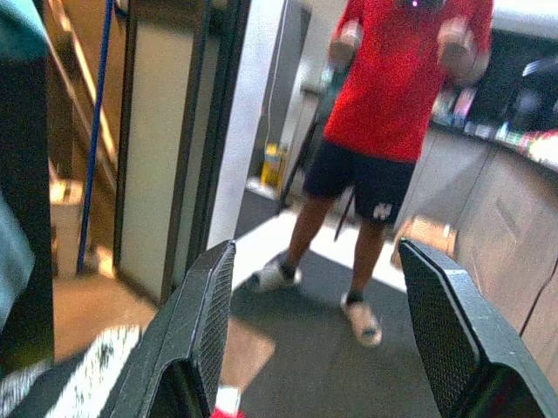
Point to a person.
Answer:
(391,121)

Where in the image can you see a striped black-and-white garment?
[88, 378]

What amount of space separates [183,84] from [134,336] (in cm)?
73.7

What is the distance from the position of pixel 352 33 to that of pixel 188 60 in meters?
0.497

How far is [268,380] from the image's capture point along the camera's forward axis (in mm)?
1034

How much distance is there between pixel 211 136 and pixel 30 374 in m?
0.794

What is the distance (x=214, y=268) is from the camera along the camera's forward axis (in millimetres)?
91

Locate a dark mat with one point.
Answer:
(349, 366)

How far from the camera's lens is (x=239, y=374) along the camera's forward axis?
40.55 inches

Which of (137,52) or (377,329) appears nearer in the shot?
(137,52)

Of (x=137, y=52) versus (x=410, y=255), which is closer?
(x=410, y=255)

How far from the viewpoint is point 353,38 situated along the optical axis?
104.3cm

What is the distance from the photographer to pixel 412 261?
0.100m

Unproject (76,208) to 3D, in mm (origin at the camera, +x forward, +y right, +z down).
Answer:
(1186, -684, 8)

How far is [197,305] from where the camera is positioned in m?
0.079

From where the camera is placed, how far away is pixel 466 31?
951 mm

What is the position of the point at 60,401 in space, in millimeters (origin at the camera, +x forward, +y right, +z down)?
(281, -175, 156)

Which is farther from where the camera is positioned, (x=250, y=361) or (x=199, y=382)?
(x=250, y=361)

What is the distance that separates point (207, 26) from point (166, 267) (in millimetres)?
700

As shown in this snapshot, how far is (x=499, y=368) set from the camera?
0.064 metres
